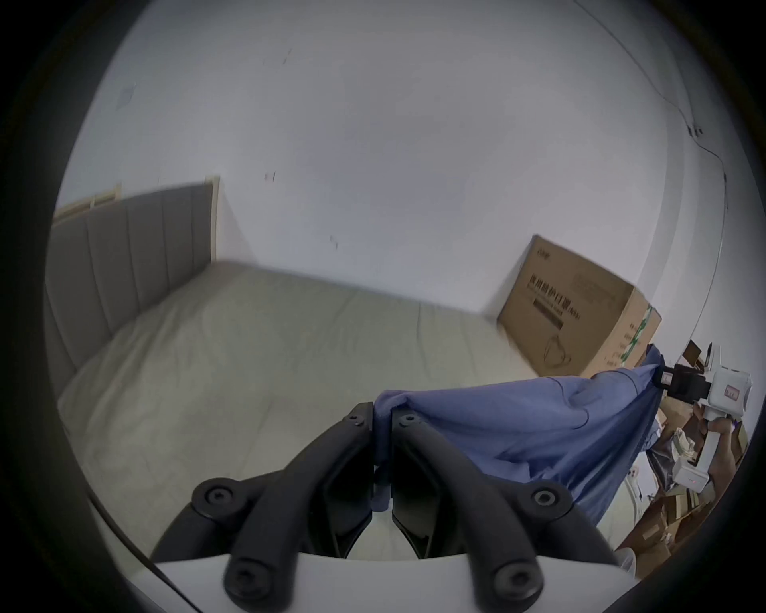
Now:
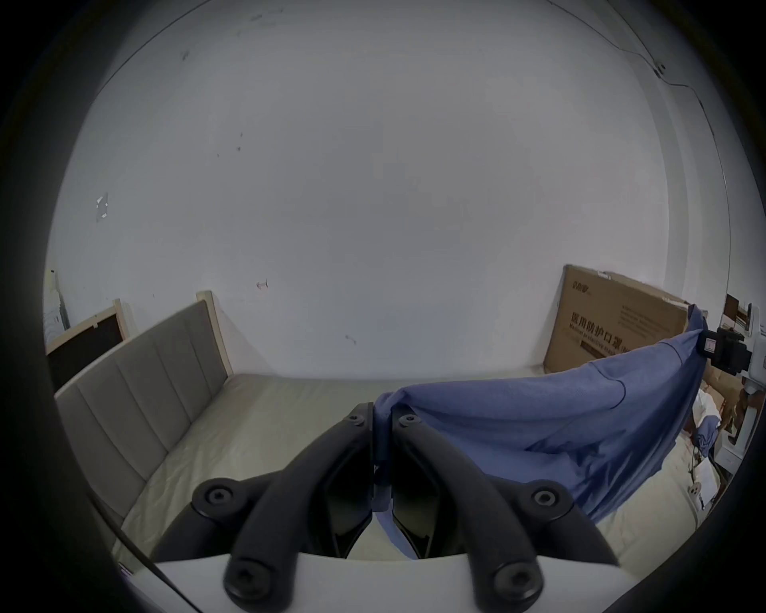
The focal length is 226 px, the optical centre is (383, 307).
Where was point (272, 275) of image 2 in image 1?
[281, 171]
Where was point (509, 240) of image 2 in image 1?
[489, 195]
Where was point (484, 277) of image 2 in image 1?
[461, 218]
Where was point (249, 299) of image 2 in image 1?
[253, 189]
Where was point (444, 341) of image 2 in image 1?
[414, 264]
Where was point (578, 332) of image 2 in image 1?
[533, 292]
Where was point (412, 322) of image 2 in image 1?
[391, 238]
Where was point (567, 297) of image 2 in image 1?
[530, 261]
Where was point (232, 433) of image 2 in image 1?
[208, 297]
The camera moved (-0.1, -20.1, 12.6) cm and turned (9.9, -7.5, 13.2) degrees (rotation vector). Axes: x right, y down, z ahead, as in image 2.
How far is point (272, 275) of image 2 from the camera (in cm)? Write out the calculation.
Same point in image 1: (281, 171)
Lens distortion: too large to triangulate
Depth ≈ 76.6 cm
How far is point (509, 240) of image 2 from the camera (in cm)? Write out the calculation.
Same point in image 1: (489, 195)
Lens distortion: too large to triangulate
Depth ≈ 74.4 cm
